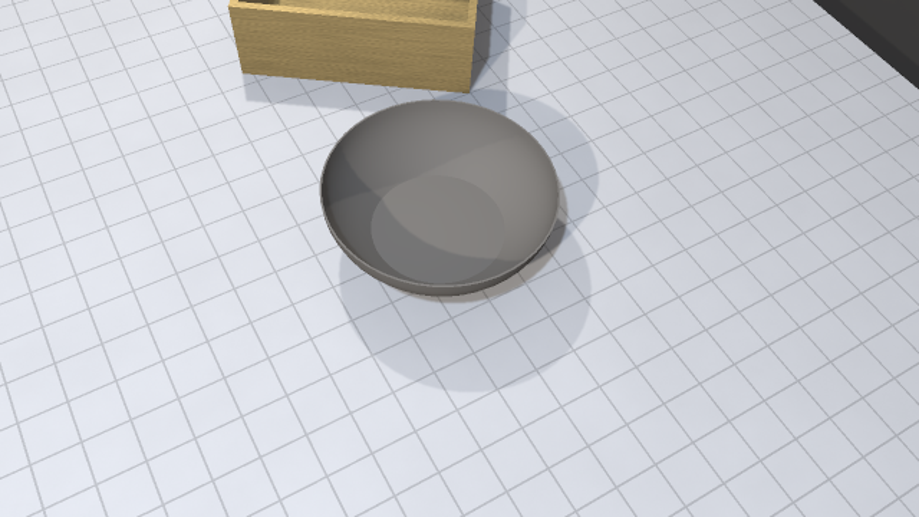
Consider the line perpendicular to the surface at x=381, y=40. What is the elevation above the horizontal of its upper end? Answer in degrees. 0 deg
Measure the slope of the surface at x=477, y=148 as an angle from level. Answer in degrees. 50 deg
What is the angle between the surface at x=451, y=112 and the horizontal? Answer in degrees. 76 deg
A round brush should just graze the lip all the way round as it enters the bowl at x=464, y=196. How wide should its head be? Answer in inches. 5.3 in
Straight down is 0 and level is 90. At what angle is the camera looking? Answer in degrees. 34 deg
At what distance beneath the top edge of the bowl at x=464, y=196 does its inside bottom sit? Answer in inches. 1.6 in
